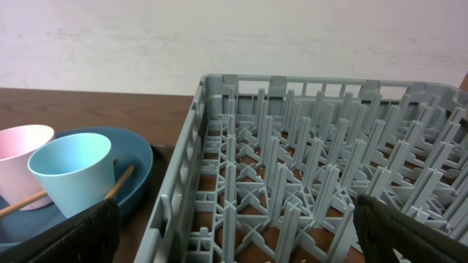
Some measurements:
The separation between the fingertips and the light-blue cup near [70, 164] measures 26.9 centimetres.
Right now, the pink cup near [22, 138] is 32.8 centimetres from the gripper tips.
